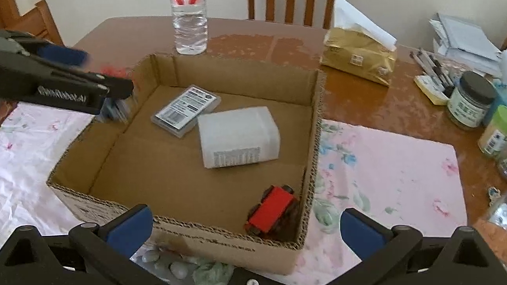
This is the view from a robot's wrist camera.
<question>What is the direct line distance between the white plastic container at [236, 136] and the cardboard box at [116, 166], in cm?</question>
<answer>15.5 centimeters.</answer>
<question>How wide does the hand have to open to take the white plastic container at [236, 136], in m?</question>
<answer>0.083 meters.</answer>
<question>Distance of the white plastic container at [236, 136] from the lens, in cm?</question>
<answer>30.9 centimeters.</answer>
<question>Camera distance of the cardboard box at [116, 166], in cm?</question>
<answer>33.2 centimeters.</answer>
